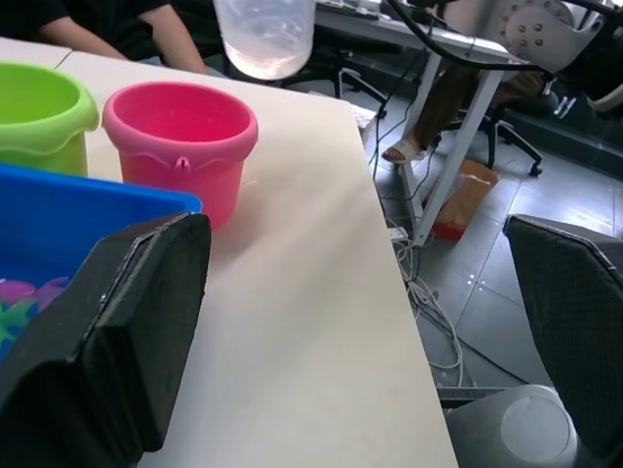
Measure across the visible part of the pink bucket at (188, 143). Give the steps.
True size ≈ 10.7 cm
Opposite edges: (107, 101), (241, 171)
Size in the image = √((241 - 107)² + (171 - 101)²) = 151 px
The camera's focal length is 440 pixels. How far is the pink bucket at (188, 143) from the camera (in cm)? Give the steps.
Depth = focal length × true size / size in the image = 440 × 10.7 / 151 = 31.2 cm
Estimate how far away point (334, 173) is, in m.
0.50
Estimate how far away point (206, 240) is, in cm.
9.8
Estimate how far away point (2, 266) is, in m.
0.29
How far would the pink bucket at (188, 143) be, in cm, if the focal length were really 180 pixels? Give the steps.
Depth = focal length × true size / size in the image = 180 × 10.7 / 151 = 12.8 cm
